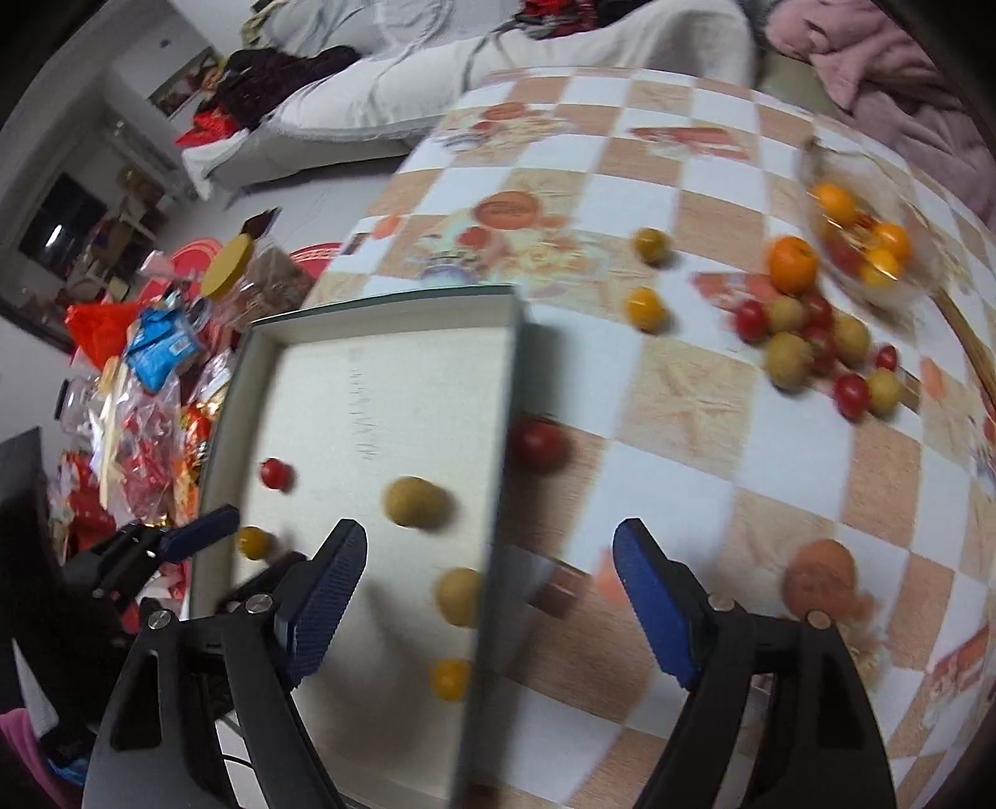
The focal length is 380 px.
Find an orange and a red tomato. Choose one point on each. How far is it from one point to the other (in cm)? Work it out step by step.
Orange: at (793, 262), depth: about 14.4 cm
Red tomato: at (537, 442), depth: about 17.1 cm
Offset in the image plane: about 17.2 cm
Depth offset = 17.1 - 14.4 = 2.7 cm
Straight-line distance = sqrt(offset in the image plane^2 + depth offset^2) = sqrt(17.2^2 + 2.7^2) = 17.4 cm
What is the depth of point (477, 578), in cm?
15.8
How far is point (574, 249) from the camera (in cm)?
21.7
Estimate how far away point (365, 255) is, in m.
0.277
